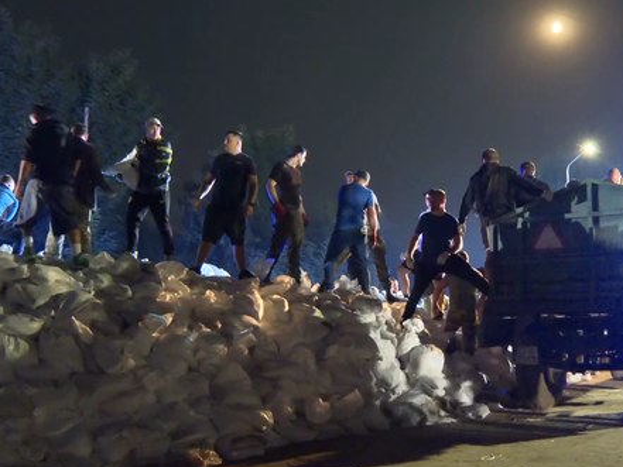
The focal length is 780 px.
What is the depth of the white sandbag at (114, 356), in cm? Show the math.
Endpoints: (92, 356), (133, 356)
Physical span ~ 25.8 cm
Span in the image = 133 - 92 = 41 px
Depth = focal length * physical span / span in the image = 780 * 25.8 / 41 = 490.8 cm
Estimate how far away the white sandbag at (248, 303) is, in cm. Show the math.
Endpoints: (250, 285), (250, 317)
Physical span ~ 24.2 cm
Span in the image = 317 - 285 = 32 px
Depth = focal length * physical span / span in the image = 780 * 24.2 / 32 = 589.9 cm
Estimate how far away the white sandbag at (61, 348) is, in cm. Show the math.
Endpoints: (38, 353), (83, 353)
Physical span ~ 27.6 cm
Span in the image = 83 - 38 = 45 px
Depth = focal length * physical span / span in the image = 780 * 27.6 / 45 = 478.4 cm
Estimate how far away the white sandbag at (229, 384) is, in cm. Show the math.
Endpoints: (213, 396), (245, 371)
Physical span ~ 29.1 cm
Span in the image = sqrt((245 - 213)**2 + (396 - 371)**2) = 41 px
Depth = focal length * physical span / span in the image = 780 * 29.1 / 41 = 553.6 cm
